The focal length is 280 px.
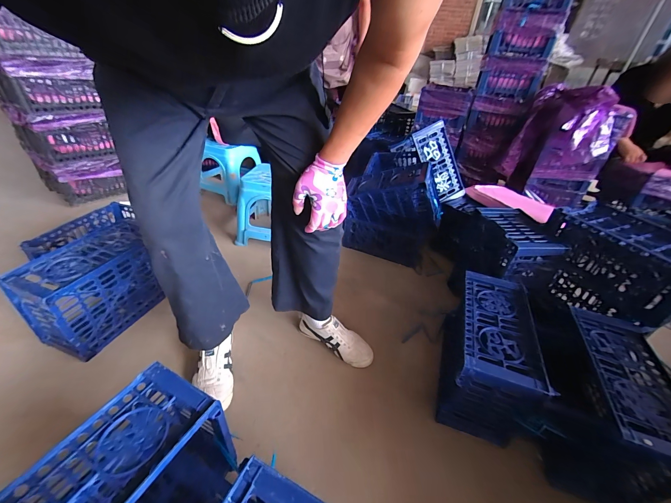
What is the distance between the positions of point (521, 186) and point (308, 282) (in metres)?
1.255

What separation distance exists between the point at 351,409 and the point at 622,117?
152.5cm

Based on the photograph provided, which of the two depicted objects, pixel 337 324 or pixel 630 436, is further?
pixel 337 324

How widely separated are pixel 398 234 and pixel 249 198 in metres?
0.629

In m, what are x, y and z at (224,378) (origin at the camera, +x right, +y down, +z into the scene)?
(-0.276, 0.318, 0.709)

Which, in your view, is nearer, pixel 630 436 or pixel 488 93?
pixel 630 436

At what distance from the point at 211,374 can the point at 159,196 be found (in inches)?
18.20

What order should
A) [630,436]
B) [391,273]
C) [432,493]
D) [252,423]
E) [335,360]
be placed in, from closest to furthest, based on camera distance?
[630,436], [432,493], [252,423], [335,360], [391,273]

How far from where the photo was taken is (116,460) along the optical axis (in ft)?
1.335

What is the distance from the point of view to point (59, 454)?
0.404 meters

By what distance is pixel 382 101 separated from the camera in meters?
0.427

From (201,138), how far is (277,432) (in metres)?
0.647

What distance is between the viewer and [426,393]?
752 millimetres

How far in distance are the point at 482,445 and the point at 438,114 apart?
140.6 cm

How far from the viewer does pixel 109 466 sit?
15.75 inches

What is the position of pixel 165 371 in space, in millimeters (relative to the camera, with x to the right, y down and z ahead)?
(-303, 214, 507)

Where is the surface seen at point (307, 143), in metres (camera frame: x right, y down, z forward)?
(-0.054, -0.204, 0.539)

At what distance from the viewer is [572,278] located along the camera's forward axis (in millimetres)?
994

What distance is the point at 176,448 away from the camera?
0.418 meters

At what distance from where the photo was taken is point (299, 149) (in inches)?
21.36

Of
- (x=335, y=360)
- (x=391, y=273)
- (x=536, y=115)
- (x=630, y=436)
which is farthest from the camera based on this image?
(x=536, y=115)

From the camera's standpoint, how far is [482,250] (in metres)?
0.971
